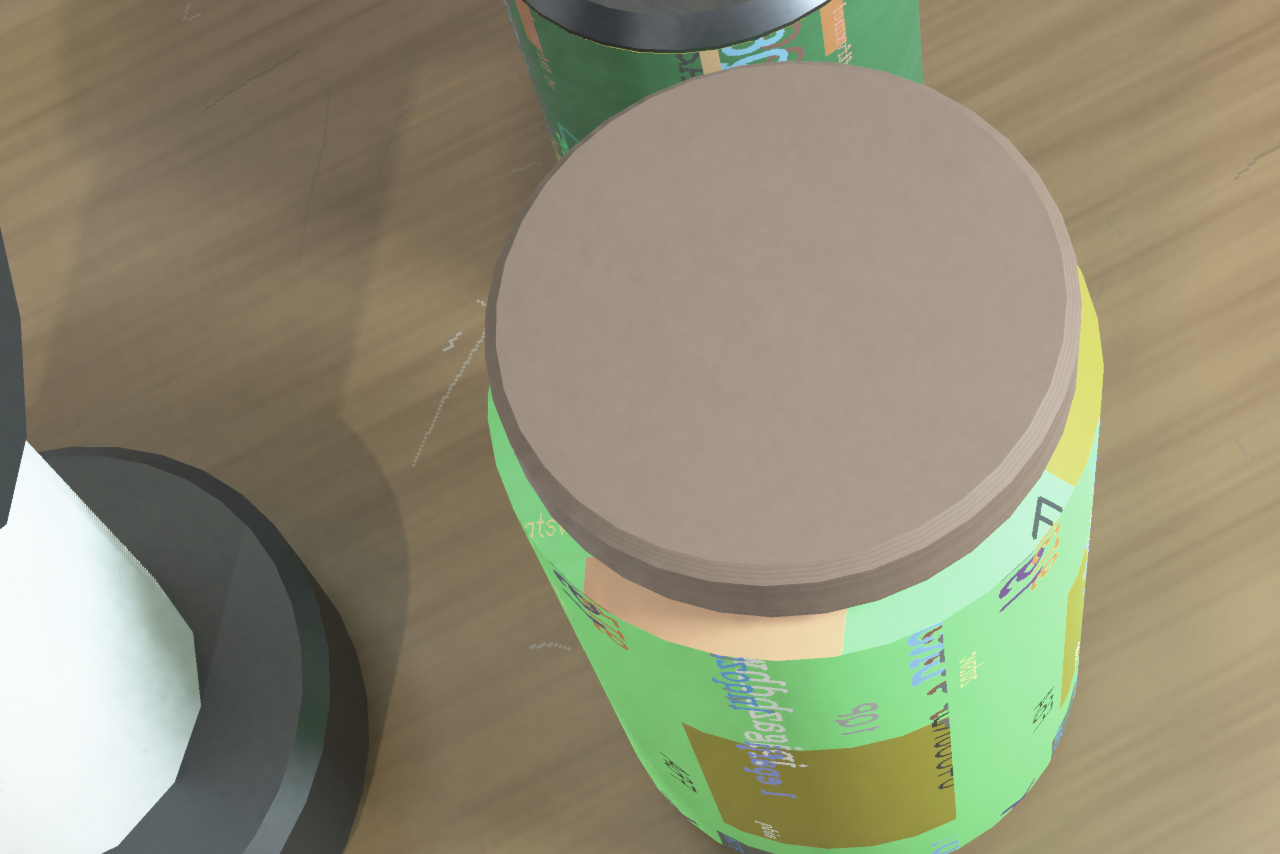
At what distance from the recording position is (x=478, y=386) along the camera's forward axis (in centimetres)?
45.0

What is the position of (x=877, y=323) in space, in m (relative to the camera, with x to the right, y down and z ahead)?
(0.031, -0.014, 0.284)

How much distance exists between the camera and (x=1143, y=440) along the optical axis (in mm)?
422

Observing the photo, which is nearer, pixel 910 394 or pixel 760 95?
pixel 910 394

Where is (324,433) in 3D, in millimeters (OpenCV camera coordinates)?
(-66, 1, 451)

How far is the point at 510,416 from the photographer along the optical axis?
11.28 inches

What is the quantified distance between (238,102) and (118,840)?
0.186 m

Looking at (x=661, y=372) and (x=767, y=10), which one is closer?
(x=661, y=372)

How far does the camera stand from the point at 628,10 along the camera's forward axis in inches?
13.78

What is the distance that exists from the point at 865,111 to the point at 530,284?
52 millimetres

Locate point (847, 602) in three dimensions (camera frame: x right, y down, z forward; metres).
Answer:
(0.027, 0.023, 0.279)

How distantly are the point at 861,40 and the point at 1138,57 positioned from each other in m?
0.118

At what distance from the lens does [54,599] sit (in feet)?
1.087

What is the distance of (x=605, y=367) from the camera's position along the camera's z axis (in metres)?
0.287

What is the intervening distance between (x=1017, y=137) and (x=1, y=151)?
23.1cm

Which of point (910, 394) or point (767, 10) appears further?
point (767, 10)

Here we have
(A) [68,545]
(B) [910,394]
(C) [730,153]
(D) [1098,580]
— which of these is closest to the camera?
(B) [910,394]

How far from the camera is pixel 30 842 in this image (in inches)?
14.34

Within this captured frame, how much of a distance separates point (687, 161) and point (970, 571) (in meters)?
0.069

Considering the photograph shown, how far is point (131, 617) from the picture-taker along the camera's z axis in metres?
0.361

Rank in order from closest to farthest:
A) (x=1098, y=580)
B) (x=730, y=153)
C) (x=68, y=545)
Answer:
1. (x=730, y=153)
2. (x=68, y=545)
3. (x=1098, y=580)

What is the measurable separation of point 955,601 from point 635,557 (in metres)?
0.044

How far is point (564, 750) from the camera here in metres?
0.412
